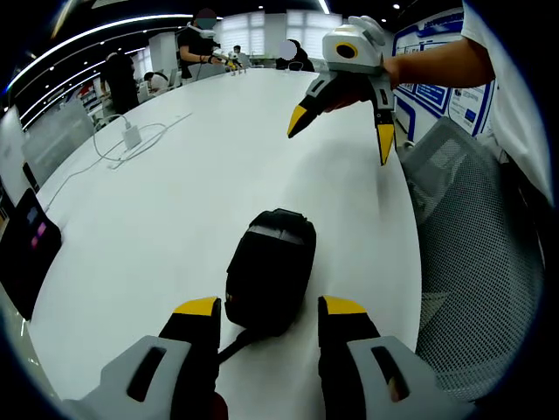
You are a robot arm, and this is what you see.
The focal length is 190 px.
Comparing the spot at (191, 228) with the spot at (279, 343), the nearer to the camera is the spot at (279, 343).
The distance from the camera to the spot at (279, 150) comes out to 12.4in.
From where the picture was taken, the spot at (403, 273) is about 6.6in away.
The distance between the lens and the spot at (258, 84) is 29.8in.
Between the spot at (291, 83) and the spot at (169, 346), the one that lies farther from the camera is the spot at (291, 83).
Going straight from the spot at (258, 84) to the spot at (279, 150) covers 27.2in.
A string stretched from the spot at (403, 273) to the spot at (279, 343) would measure 6.2in.
